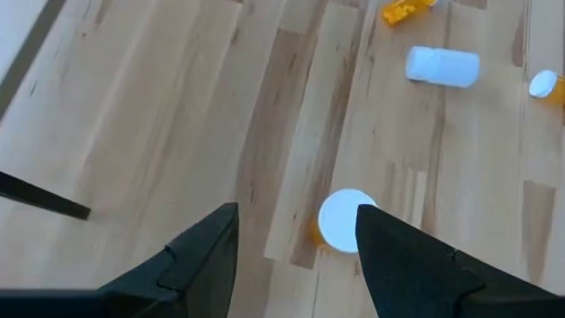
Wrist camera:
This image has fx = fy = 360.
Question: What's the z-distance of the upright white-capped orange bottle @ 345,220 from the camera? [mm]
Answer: 254

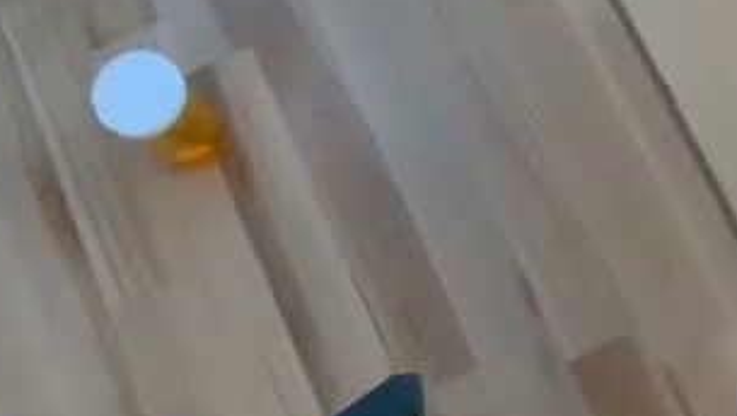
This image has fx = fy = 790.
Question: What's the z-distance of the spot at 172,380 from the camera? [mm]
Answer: 452

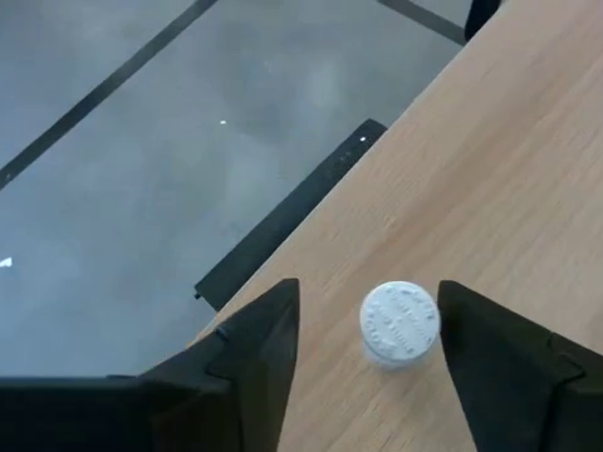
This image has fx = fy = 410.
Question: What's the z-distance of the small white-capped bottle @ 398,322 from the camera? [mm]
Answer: 88

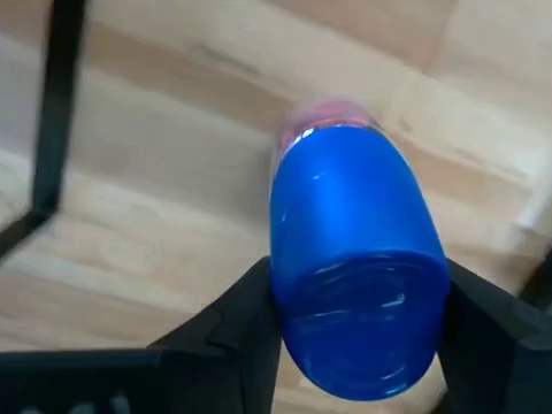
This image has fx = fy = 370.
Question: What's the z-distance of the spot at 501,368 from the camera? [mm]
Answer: 60

